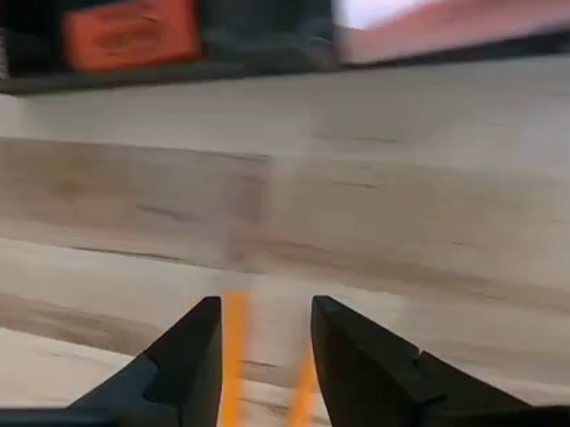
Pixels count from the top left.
sideways offset the pencils located at x=236, y=358 vs gripper
Measure in inches. Return JSON. Use signs: + is right.
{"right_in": -0.4}
Need the vertical delta between the gripper's pointing axis and the pencils located at x=236, y=358 in tool coordinates. Measure in inches. Return JSON. Positive means down.
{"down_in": 2.0}
Quick check: fingertips to the pencils located at x=236, y=358, along the approach axis, how far (inches)? Return JSON.
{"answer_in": 1.9}
